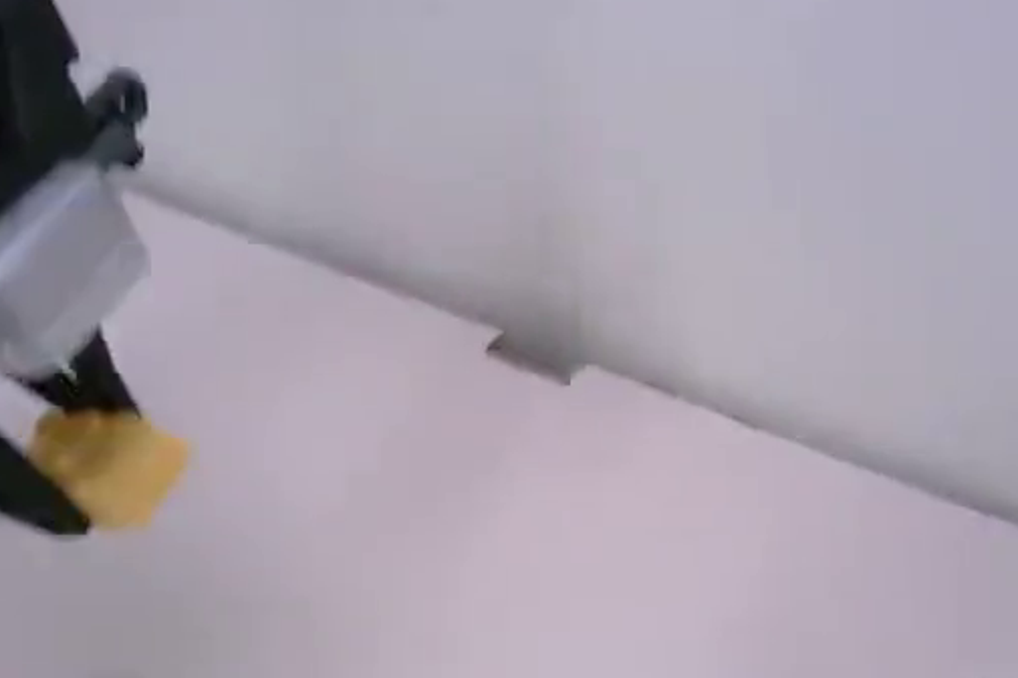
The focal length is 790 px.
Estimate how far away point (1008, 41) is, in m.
0.372
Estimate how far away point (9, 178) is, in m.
0.151
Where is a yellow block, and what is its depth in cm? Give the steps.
Position in the image: (111, 463)
Opposite edges: (38, 423), (163, 497)
Apparent span = sqrt((163 - 38)^2 + (497 - 423)^2) = 145 px
Actual span: about 4.7 cm
Depth = focal length * actual span / apparent span = 790 * 4.7 / 145 = 25.6 cm
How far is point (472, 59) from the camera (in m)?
0.494
